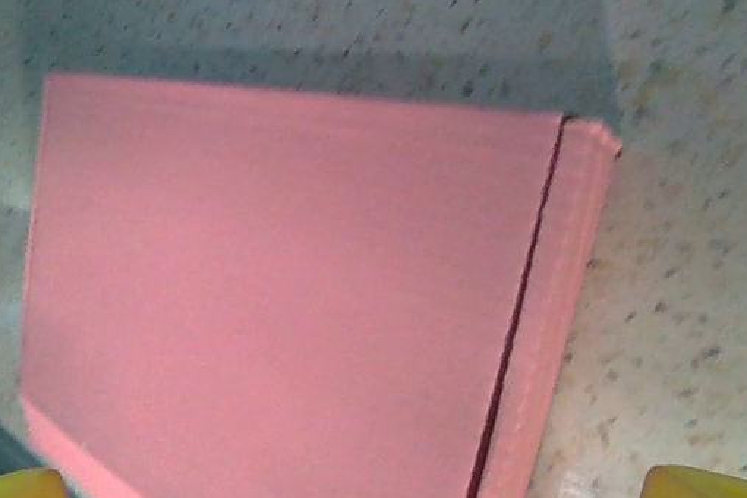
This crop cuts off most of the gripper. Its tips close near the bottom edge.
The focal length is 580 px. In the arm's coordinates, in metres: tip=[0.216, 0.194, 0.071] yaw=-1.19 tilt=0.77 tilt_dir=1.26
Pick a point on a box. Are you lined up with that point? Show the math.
Box: at (298, 336)
Spot straight below the gripper: (446, 449)
Gap right in the picture ≈ -0.040 m
Gap up in the picture ≈ 0.021 m
Picture right, in the arm's axes = (cos(yaw), sin(yaw)) = (cos(-1.19), sin(-1.19)) = (0.372, -0.928)
Picture up, in the arm's axes = (-sin(yaw), cos(yaw)) = (0.928, 0.372)
Move = gap right × picture right + gap up × picture up = -0.040 × (0.372, -0.928) + 0.021 × (0.928, 0.372) = (0.005, 0.045) m
Target = tip + move = (0.216, 0.194) + (0.005, 0.045) = (0.221, 0.239) m
Length of the move = √(0.005² + 0.045²) = 0.045 m
Lined up (within 0.02 m)? 0.045 ≥ 0.02, so no
